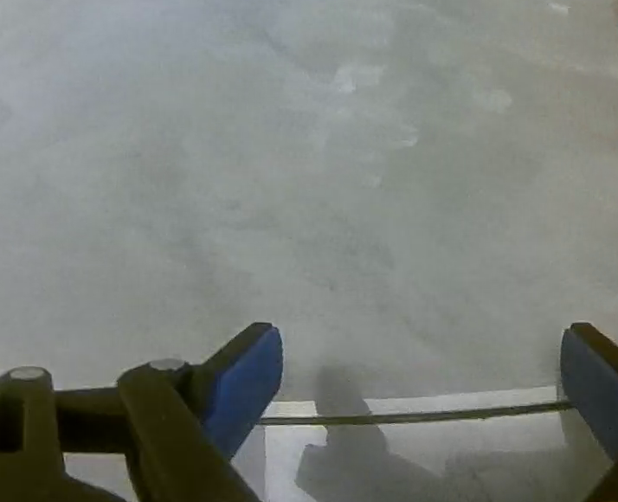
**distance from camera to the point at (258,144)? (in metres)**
Approximately 0.209 meters

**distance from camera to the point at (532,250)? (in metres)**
Approximately 0.169 meters

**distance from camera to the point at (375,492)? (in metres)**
Approximately 0.160 meters

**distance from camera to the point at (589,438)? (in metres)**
Approximately 0.147 meters

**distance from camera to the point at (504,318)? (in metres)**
Approximately 0.166 meters

